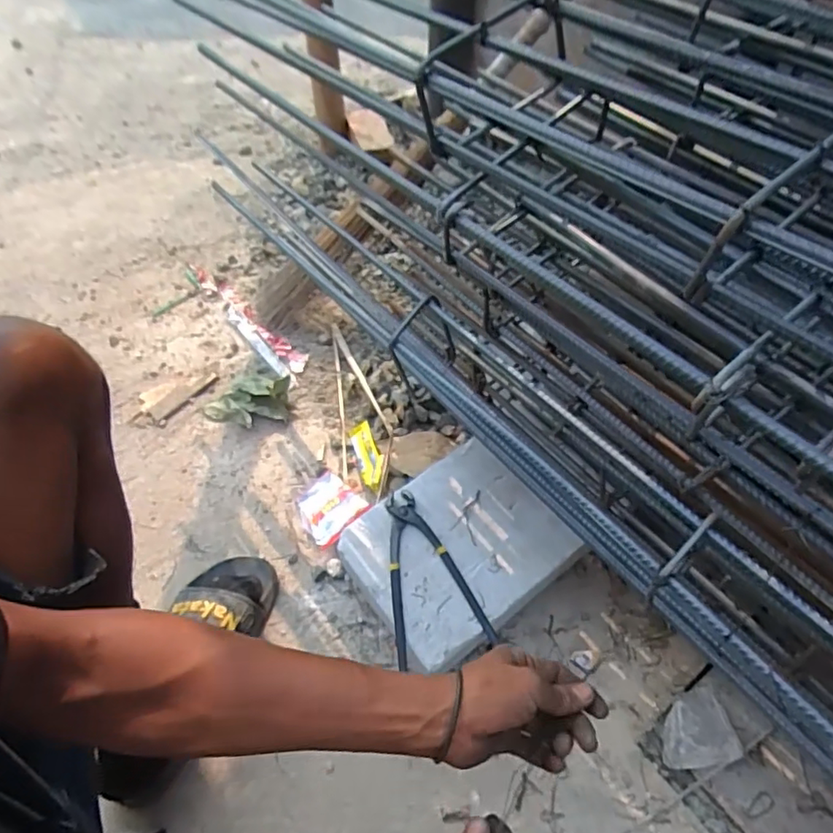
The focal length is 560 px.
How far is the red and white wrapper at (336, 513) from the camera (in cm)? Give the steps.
Opposite edges: (313, 541), (360, 494)
Real size ≈ 9.4 cm
Apparent size = sqrt((360 - 313)^2 + (541 - 494)^2) = 66 px
Distance = focal length * real size / apparent size = 560 * 9.4 / 66 = 79.8 cm
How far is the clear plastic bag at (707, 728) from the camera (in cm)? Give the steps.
Opposite edges: (702, 686), (702, 769)
Real size ≈ 9.1 cm
Apparent size = 769 - 686 = 83 px
Distance = focal length * real size / apparent size = 560 * 9.1 / 83 = 61.4 cm
